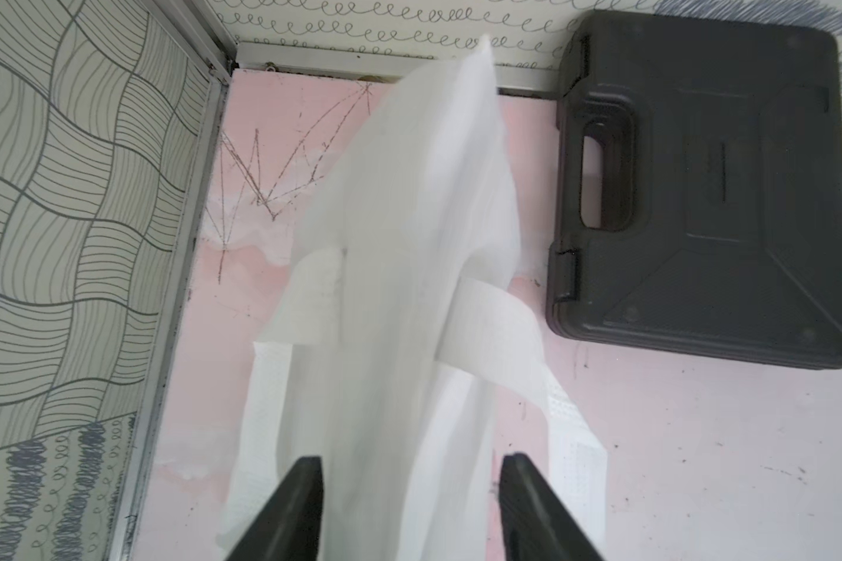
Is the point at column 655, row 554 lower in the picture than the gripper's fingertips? yes
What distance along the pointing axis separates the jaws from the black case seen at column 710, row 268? about 16.7 cm
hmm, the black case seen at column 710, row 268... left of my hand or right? right
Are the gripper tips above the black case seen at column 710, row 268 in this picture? no
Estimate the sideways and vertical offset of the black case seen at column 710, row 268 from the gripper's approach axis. right by 19.9 cm and down by 3.9 cm
